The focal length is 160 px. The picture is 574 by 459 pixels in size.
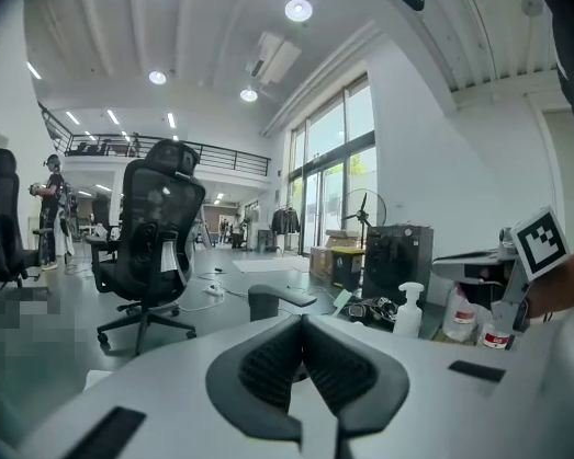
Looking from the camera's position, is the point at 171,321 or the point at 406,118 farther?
the point at 406,118

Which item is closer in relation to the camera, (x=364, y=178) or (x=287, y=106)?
(x=364, y=178)

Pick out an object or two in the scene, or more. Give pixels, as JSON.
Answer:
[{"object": "bottle", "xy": [405, 310]}]

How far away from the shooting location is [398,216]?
7.280 ft

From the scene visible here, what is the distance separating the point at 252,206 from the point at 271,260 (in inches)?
138.37

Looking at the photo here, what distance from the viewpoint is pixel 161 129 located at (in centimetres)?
442.3

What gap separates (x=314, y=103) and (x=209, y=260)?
5381 millimetres

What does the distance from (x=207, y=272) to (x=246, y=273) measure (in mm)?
671

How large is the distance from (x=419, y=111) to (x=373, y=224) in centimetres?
202.7

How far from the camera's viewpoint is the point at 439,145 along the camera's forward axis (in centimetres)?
162.7

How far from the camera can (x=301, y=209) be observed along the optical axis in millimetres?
5086

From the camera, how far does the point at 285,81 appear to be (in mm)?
4376

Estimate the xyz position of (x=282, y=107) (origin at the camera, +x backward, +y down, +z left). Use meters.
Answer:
(-5.037, -4.189, 0.213)

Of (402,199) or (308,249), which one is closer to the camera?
(402,199)

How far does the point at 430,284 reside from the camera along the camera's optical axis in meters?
1.52

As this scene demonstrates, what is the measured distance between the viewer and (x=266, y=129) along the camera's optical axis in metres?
6.20

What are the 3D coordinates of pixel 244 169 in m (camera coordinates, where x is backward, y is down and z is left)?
(-6.197, -2.328, 1.663)

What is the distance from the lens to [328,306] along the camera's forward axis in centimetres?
164.4
